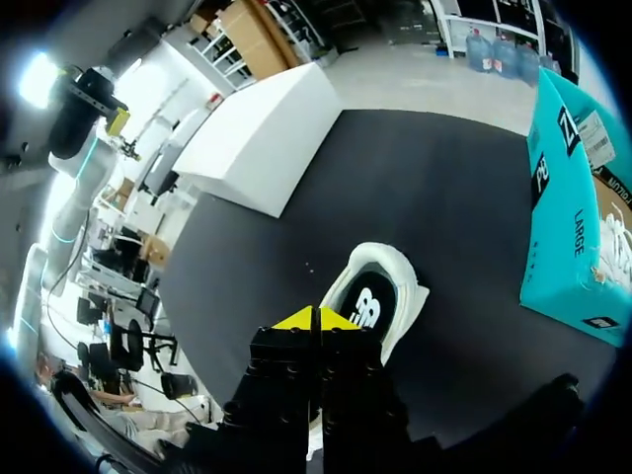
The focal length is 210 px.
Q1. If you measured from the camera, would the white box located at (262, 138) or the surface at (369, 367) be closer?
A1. the surface at (369, 367)

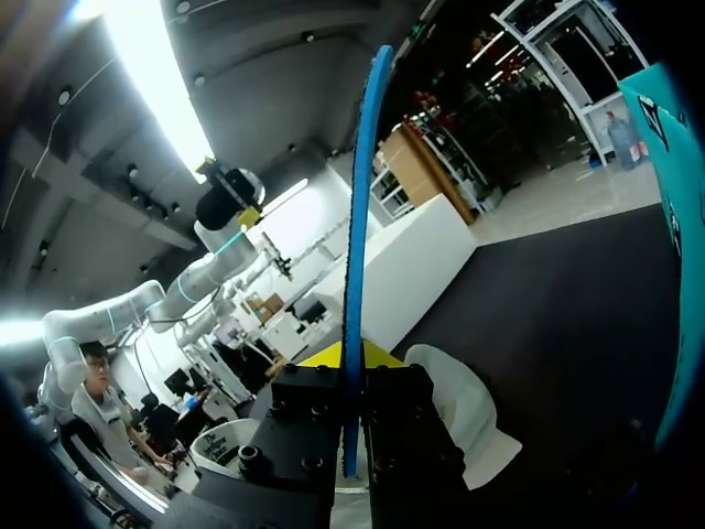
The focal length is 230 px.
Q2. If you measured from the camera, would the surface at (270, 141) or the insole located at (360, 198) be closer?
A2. the insole located at (360, 198)

